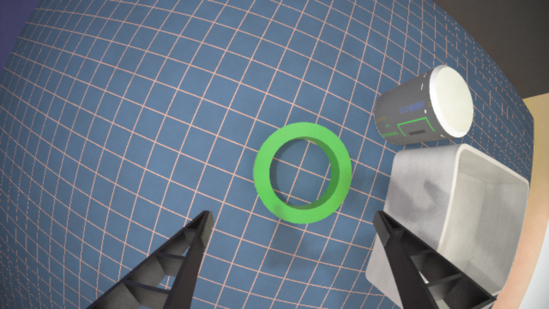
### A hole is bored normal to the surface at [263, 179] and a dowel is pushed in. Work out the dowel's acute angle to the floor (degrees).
90

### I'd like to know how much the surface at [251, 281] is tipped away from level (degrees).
0

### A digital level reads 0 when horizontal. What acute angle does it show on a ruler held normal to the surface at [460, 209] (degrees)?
90

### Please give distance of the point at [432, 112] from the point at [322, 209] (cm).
14.8

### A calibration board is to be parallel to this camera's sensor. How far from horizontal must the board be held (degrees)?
8

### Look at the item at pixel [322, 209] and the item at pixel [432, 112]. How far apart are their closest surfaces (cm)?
6.2

